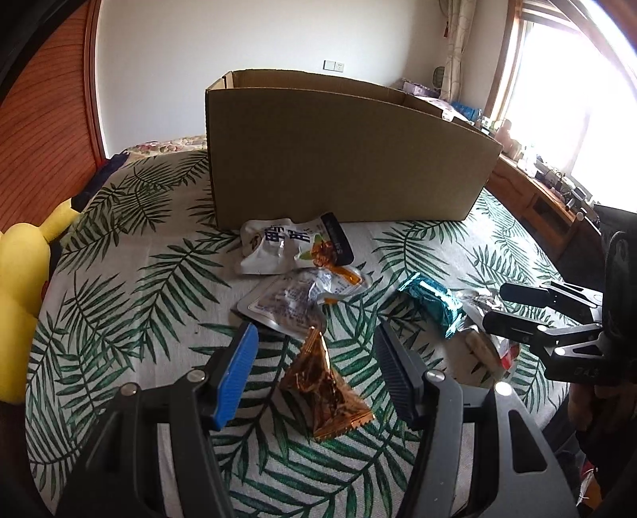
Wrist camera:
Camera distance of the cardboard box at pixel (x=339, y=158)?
17.7 cm.
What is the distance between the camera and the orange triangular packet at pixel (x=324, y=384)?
11.2 cm.
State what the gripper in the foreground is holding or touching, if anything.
Nothing
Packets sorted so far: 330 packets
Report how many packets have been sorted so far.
330 packets have been sorted so far.
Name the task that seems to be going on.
Picking up small wrapped packets
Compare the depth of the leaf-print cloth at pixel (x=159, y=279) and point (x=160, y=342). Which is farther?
The leaf-print cloth at pixel (x=159, y=279).
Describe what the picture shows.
A cardboard box and several small shiny packets sit on a leaf-print cloth in a bright room, with black gripper jaws in the foreground.
